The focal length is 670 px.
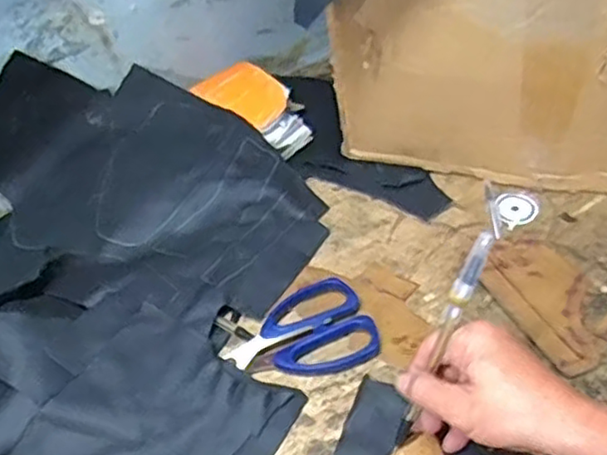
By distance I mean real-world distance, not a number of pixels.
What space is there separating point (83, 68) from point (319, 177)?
0.241 m

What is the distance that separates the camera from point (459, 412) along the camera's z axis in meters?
0.360

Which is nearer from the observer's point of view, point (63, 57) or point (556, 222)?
point (556, 222)

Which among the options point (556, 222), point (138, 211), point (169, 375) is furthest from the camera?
point (138, 211)

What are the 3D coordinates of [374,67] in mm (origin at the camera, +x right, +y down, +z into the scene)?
(59, -129, 560)

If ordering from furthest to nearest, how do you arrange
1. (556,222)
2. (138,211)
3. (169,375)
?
1. (138,211)
2. (556,222)
3. (169,375)

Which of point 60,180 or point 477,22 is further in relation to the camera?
point 60,180

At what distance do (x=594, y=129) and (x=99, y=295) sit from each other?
1.388 ft

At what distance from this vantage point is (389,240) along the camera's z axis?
575 millimetres

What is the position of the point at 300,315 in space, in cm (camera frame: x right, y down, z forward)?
(-0.2, 7.0, 52.3)

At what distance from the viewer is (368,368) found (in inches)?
18.75

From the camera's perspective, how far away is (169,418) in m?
0.456

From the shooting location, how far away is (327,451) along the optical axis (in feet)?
1.414

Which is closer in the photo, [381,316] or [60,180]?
[381,316]

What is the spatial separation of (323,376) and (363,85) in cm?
25.1

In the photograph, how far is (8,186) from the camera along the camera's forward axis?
0.669m

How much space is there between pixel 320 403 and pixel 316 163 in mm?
273

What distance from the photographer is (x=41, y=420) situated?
1.510ft

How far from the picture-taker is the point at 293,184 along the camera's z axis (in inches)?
24.44

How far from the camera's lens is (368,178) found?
0.638 metres

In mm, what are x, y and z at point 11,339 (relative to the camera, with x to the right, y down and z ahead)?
(-203, 79, 480)

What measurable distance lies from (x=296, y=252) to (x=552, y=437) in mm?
284

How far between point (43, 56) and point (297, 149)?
0.238 metres
